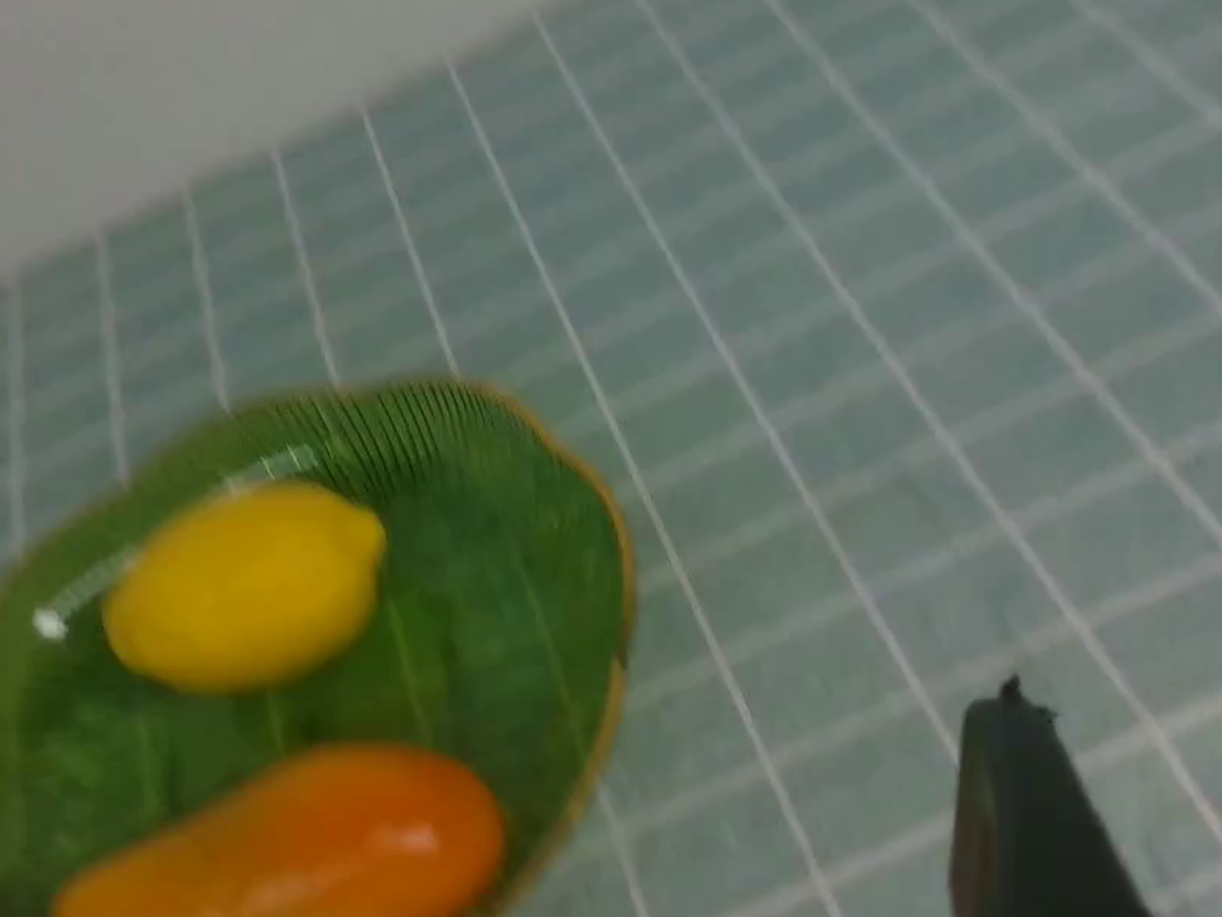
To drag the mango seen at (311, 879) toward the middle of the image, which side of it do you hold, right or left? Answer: right
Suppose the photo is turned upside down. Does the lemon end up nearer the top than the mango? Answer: no
